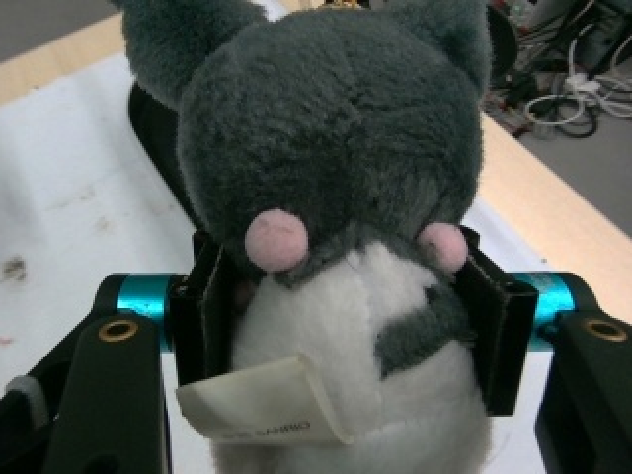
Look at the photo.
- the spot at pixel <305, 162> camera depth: 0.072 m
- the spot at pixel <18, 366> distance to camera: 0.279 m
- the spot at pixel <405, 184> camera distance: 0.075 m
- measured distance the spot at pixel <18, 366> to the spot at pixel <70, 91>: 0.253 m
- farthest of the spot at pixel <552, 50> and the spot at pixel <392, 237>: The spot at pixel <552, 50>
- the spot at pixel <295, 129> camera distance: 0.071 m
